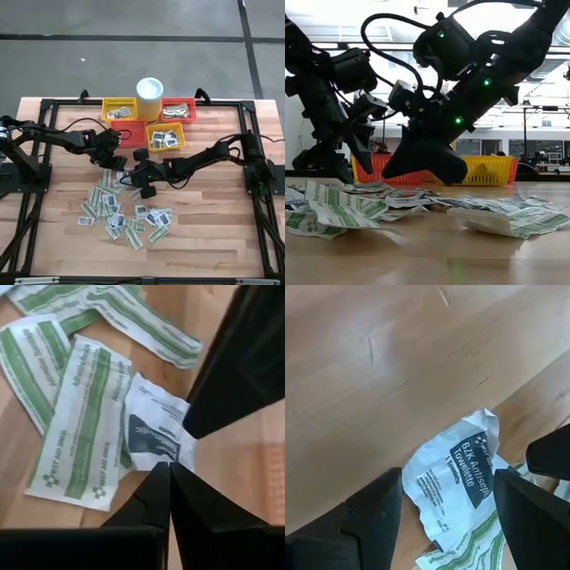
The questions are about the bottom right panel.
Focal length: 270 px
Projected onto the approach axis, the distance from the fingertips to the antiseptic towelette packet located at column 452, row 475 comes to 6 mm.
